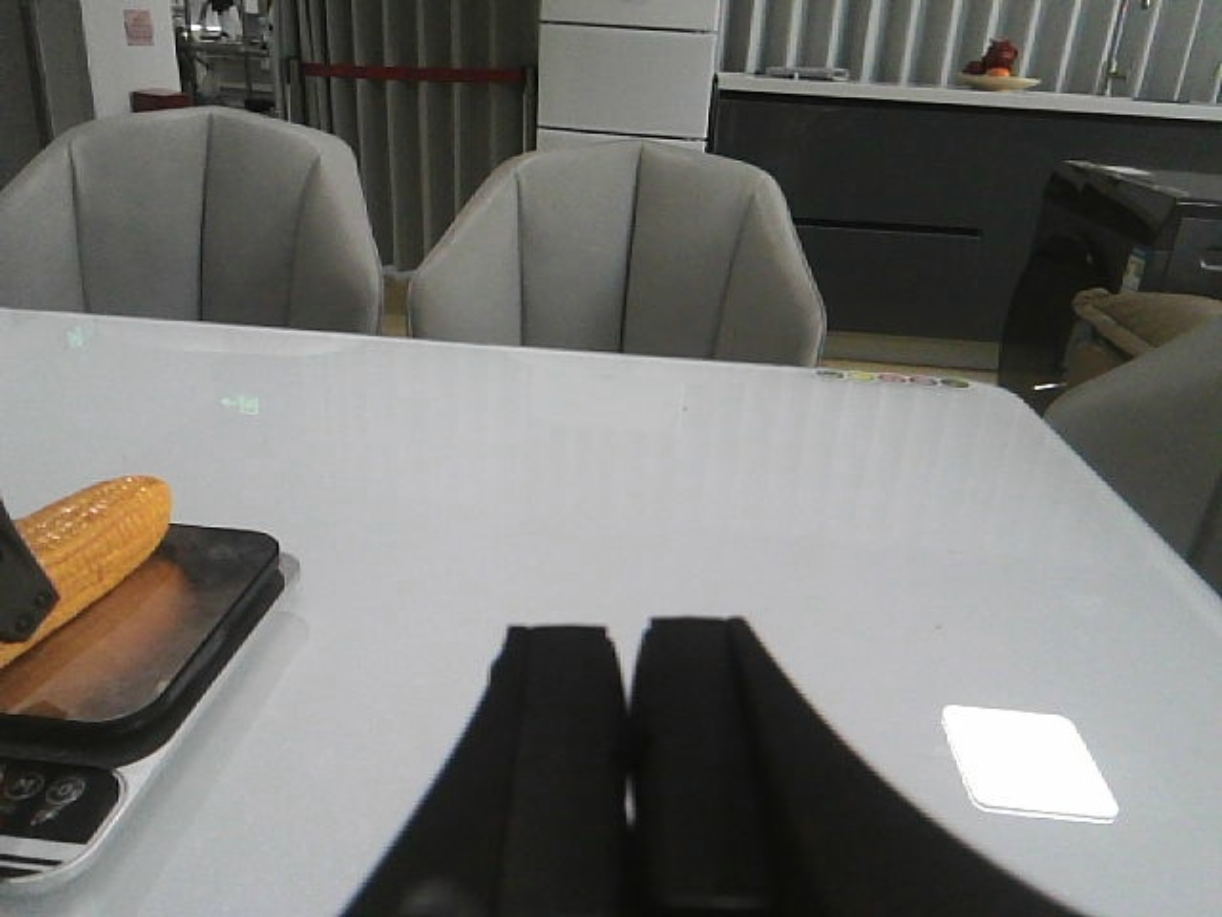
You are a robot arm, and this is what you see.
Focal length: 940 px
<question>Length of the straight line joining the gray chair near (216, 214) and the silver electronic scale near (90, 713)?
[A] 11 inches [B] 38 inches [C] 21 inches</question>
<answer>[B]</answer>
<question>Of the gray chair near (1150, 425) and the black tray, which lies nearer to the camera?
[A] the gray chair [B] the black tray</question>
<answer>[B]</answer>
